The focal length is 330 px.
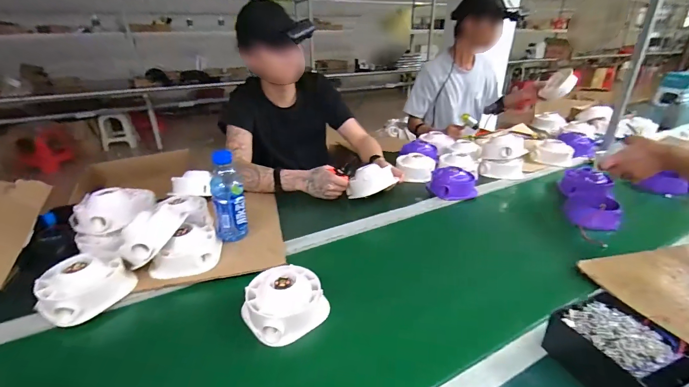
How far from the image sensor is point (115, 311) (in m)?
0.604

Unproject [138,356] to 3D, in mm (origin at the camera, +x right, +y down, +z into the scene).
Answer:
(-395, 312, 623)

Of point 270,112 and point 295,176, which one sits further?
point 270,112

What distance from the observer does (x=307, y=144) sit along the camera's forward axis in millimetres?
1339

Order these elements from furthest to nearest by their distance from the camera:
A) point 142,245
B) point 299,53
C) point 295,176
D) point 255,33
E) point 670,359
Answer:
point 299,53 > point 255,33 > point 295,176 > point 142,245 > point 670,359

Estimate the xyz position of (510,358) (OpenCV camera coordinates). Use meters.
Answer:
(0.249, 0.247, 0.487)

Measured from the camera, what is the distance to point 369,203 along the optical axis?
1.067 metres

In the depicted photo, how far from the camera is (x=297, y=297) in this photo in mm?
550

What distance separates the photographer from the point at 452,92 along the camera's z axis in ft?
5.205

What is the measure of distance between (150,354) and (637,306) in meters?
0.923

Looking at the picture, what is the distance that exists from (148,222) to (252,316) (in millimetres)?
276

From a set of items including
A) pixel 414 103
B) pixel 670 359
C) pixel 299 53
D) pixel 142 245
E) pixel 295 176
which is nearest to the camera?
pixel 670 359

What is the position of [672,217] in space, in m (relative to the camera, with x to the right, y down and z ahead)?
(1.011, 0.076, 1.004)

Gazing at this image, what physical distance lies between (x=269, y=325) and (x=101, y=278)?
1.058 ft

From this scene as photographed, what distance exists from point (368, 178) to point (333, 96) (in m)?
0.596

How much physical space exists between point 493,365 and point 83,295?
0.683 m

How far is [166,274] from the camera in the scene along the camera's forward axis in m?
0.650

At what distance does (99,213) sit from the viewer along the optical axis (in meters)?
0.685

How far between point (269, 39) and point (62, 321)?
919mm

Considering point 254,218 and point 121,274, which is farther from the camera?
point 254,218

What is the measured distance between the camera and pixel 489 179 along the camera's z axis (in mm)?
1141

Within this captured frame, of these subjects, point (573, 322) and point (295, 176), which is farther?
point (295, 176)

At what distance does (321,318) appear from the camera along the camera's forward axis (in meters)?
0.576
